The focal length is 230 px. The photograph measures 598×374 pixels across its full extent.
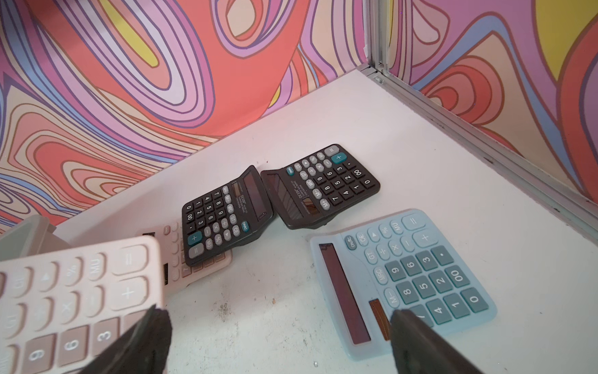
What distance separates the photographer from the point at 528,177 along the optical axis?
31.8 cm

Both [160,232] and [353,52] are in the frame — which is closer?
[160,232]

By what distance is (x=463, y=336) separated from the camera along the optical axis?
0.221 meters

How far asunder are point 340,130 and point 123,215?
0.494 metres

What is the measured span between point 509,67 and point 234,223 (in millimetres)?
420

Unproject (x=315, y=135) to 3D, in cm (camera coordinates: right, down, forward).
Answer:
(2.9, -9.3, 45.2)

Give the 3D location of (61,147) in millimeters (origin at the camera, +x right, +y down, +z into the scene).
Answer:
(-527, -81, 471)

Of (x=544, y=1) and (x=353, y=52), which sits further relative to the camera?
(x=353, y=52)

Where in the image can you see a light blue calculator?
(410,278)

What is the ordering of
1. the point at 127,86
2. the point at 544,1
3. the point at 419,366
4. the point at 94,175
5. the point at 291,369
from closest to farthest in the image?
the point at 419,366 < the point at 291,369 < the point at 544,1 < the point at 127,86 < the point at 94,175

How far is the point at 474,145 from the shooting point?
367 millimetres

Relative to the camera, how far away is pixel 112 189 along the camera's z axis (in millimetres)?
565

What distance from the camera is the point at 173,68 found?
461 mm

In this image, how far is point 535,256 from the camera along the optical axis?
0.802 ft

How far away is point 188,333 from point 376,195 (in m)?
0.309

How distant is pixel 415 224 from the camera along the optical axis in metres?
0.281

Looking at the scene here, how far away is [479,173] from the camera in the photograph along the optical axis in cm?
31.3

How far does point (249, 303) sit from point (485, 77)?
17.49 inches
